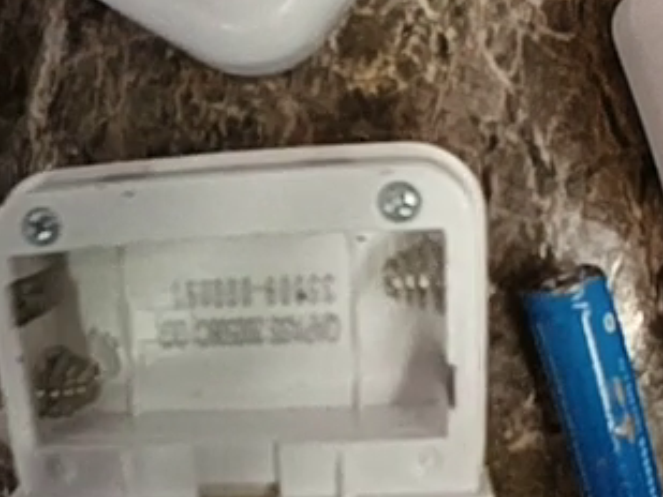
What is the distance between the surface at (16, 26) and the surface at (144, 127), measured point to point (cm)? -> 2.3
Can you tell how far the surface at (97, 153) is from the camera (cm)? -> 8.9
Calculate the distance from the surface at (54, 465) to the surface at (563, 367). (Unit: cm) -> 5.9
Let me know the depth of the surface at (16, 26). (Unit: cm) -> 8.8
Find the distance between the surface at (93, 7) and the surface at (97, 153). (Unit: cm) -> 1.9
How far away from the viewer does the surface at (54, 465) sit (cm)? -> 7.6
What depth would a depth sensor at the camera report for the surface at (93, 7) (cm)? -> 8.7
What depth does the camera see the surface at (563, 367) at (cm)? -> 8.1
